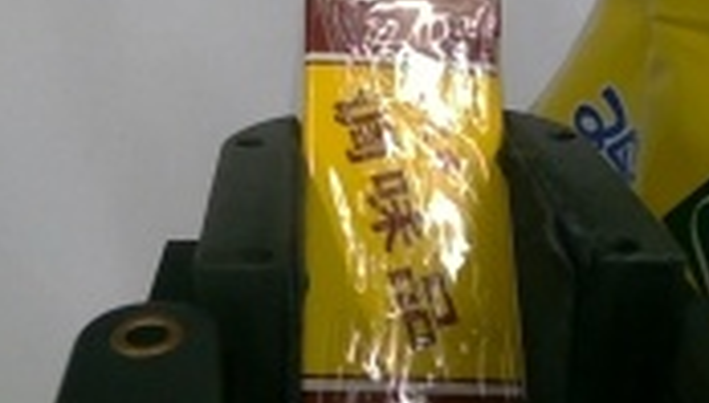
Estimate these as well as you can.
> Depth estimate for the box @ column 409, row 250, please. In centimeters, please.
It's 10.2 centimeters away.
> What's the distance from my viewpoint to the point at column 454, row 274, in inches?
Approximately 3.9 inches.
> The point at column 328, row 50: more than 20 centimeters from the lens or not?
No
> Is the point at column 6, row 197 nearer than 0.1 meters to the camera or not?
No
